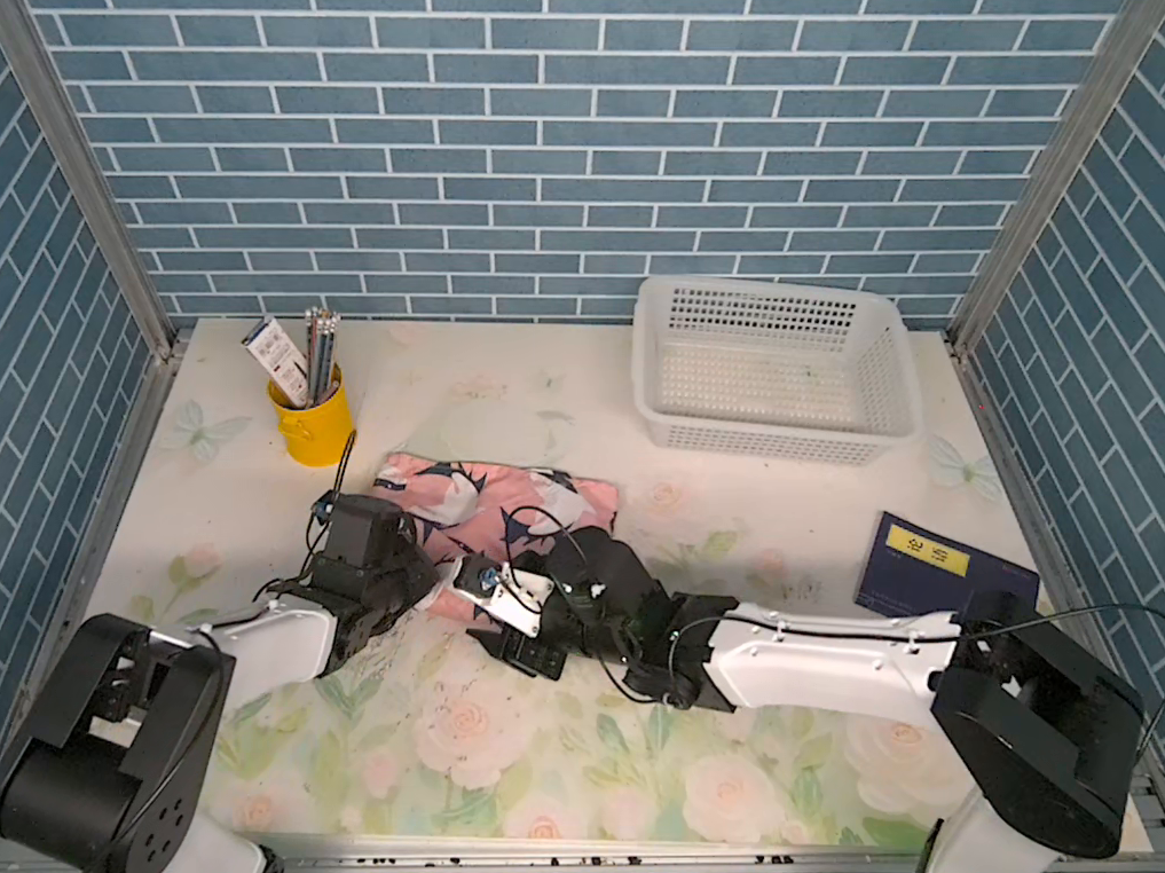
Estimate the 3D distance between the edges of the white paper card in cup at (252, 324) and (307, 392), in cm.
10.8
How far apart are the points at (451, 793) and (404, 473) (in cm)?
37.5
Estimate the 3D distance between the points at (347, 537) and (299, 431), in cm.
31.0
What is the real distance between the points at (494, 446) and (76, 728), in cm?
68.3
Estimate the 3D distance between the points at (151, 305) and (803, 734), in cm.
101.0
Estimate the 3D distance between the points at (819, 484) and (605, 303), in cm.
39.2
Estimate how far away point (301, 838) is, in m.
0.825
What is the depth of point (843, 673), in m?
0.534
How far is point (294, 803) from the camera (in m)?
0.826
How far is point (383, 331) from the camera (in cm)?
123.6
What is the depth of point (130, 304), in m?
1.190
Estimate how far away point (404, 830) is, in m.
0.811
